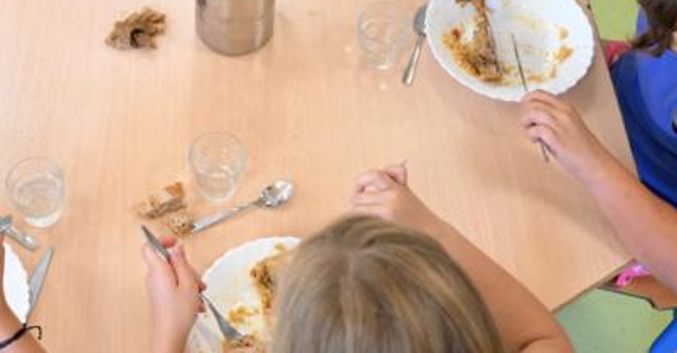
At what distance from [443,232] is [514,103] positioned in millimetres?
284

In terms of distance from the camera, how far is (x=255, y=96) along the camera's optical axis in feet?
4.76

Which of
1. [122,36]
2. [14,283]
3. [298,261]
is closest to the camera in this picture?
[298,261]

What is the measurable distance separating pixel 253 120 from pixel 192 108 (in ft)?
0.30

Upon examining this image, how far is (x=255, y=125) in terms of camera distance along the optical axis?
4.67 feet

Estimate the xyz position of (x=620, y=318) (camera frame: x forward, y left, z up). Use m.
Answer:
(2.31, -0.61, -0.31)

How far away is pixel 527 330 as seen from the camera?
50.7 inches

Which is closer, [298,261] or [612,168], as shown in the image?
[298,261]

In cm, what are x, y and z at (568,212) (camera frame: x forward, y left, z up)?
(143, -31, -5)

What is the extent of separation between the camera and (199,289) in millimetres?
1231

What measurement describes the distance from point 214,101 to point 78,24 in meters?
0.26

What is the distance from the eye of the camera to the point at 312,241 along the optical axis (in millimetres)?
1029

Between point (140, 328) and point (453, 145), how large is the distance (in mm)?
526

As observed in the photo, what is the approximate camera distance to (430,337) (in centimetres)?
99

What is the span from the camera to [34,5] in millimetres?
1488

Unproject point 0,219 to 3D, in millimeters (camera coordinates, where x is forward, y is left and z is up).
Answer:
(1227, 438, -58)

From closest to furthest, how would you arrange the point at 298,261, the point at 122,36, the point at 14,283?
the point at 298,261, the point at 14,283, the point at 122,36

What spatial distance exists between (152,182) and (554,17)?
69 centimetres

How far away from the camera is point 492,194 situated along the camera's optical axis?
56.0 inches

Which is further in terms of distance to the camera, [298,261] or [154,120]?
[154,120]

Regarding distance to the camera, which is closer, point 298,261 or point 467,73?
point 298,261

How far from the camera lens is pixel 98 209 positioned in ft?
4.34

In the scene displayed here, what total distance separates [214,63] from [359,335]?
2.08ft
